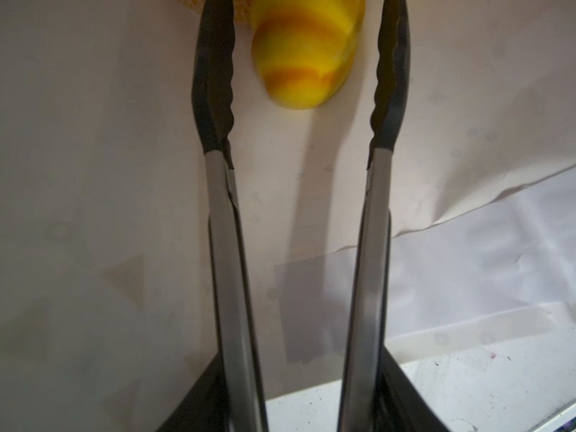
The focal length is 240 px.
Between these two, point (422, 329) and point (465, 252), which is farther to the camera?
point (422, 329)

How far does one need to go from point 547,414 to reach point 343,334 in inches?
6.92

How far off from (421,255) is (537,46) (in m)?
0.155

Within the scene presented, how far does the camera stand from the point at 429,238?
19.3 centimetres

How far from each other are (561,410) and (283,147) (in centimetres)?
31.2

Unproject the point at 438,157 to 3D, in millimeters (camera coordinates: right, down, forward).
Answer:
(117, -43, 181)

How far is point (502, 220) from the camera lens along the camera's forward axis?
0.174 meters

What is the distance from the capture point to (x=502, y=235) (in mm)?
176

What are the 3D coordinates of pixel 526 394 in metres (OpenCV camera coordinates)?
(0.202, 0.141, 0.193)

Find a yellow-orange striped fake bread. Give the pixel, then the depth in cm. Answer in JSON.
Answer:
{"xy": [305, 56], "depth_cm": 15.2}

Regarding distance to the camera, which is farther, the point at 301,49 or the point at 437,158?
the point at 437,158

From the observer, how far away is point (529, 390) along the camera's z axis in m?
0.191

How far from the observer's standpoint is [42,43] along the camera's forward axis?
11.12 inches

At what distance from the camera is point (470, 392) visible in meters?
0.207

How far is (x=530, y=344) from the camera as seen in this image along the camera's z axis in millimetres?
185

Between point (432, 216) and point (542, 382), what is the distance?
0.157 metres

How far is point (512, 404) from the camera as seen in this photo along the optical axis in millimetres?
198

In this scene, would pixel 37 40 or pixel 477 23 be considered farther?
pixel 37 40
